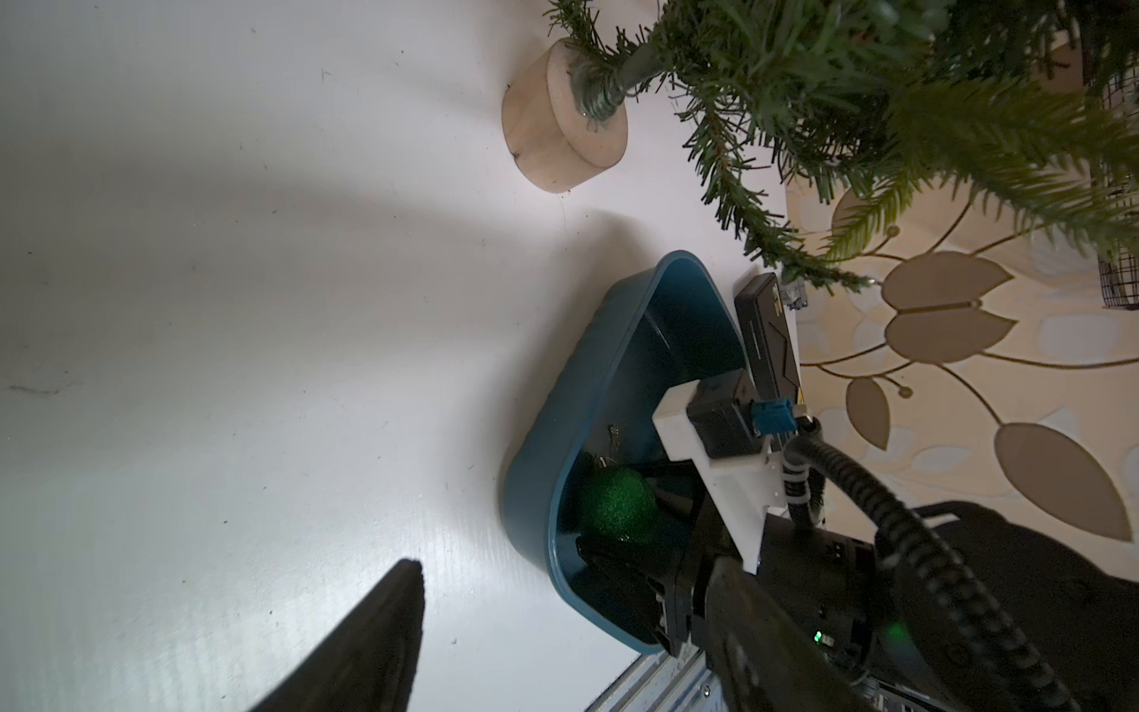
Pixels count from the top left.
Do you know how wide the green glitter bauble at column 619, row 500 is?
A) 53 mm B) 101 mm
A
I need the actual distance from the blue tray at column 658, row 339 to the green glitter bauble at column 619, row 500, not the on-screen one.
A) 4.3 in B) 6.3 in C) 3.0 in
B
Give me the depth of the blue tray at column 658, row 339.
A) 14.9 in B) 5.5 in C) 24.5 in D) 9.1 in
A
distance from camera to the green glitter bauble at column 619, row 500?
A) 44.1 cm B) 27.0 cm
B
